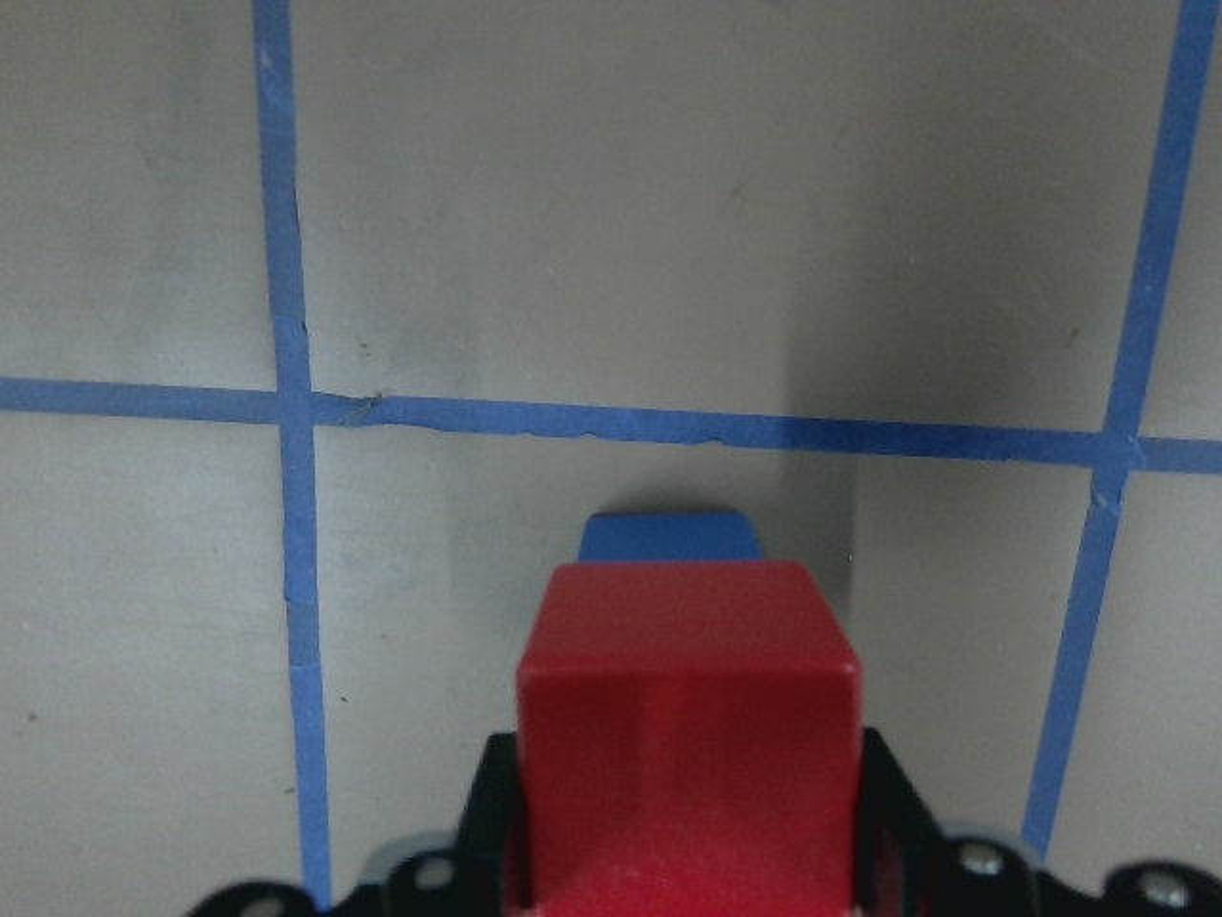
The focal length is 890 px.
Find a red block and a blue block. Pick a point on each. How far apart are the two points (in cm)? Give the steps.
Red block: pixel (688, 734), depth ≈ 13.7 cm
Blue block: pixel (663, 537), depth ≈ 24.5 cm
Difference across the image ≈ 2.1 cm
Depth difference = 24.5 - 13.7 = 10.8 cm
Straight-line distance = √(difference across the image² + depth difference²) = √(2.1² + 10.8²) = 11.0 cm
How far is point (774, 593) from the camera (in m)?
0.165
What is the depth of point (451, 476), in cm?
26.2
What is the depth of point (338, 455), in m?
0.262
